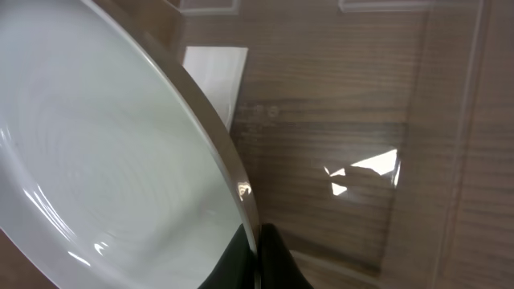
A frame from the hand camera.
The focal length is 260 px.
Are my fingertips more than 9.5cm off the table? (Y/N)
Y.
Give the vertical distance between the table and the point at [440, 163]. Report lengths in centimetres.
0.0cm.
